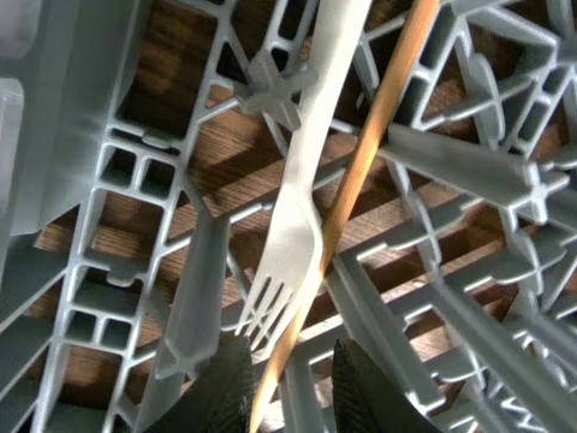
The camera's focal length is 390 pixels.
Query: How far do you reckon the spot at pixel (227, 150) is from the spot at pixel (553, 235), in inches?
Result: 5.9 in.
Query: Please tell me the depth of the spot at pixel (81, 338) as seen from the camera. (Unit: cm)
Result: 15.7 cm.
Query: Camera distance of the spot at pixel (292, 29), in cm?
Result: 13.4 cm.
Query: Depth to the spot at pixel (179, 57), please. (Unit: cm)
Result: 14.2 cm.
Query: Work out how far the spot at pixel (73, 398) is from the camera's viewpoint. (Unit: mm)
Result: 185 mm.
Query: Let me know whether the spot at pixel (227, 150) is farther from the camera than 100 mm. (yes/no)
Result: Yes.
